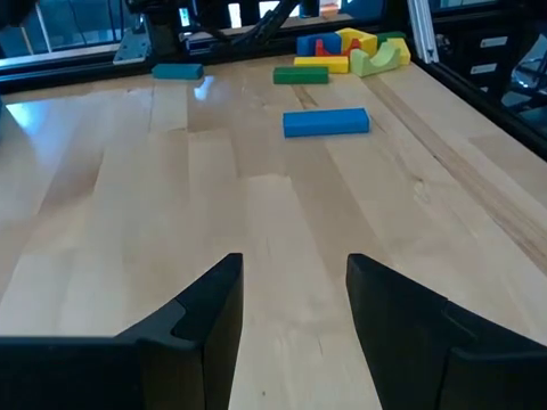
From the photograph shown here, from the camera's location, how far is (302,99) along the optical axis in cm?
46.4

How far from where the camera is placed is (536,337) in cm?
22.2

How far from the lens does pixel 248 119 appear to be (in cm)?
43.4

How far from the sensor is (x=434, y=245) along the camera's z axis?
0.28 m

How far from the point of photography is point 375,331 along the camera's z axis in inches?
3.39

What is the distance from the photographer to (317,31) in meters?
0.61

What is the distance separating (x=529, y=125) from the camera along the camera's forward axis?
0.39 metres

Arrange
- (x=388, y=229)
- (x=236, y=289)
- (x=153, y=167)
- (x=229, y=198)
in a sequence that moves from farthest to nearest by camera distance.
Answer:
(x=153, y=167) → (x=229, y=198) → (x=388, y=229) → (x=236, y=289)

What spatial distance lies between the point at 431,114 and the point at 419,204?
159mm

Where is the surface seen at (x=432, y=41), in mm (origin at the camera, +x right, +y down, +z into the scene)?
(223, -230, 532)

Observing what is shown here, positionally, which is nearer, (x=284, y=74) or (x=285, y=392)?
(x=285, y=392)

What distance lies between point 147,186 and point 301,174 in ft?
0.48

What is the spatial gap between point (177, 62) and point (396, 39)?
33.2 centimetres

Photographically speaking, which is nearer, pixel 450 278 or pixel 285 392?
pixel 285 392

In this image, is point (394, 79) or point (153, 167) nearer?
point (153, 167)

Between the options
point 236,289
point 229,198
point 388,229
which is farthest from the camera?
point 229,198

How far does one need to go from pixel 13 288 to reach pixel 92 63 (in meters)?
0.43

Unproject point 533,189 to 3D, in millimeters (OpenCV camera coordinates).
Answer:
(219, -13, 320)

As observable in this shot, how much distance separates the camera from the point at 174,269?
0.27 m

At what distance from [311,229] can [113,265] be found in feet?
0.51

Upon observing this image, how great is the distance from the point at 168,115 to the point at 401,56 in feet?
1.08

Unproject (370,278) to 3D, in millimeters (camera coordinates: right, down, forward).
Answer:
(23, 17, 88)

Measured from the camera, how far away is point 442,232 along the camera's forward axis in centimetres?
28.7
